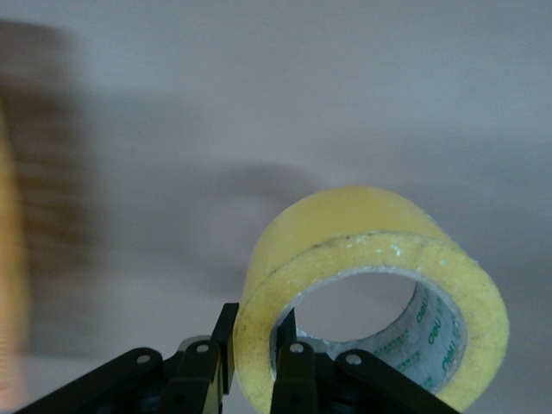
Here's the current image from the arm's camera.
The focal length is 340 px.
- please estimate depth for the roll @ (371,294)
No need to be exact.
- Approx. 29 centimetres
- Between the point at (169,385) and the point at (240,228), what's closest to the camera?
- The point at (169,385)
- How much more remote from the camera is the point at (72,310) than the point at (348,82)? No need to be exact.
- Approx. 5 centimetres
